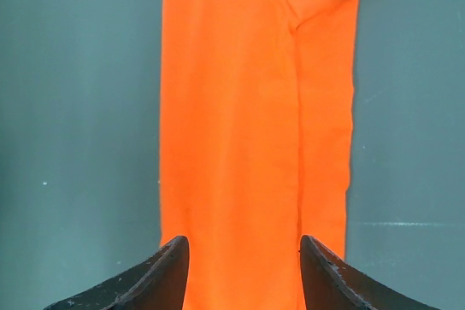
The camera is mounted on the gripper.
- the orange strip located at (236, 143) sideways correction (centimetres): 1 left
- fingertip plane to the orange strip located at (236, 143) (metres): 0.16
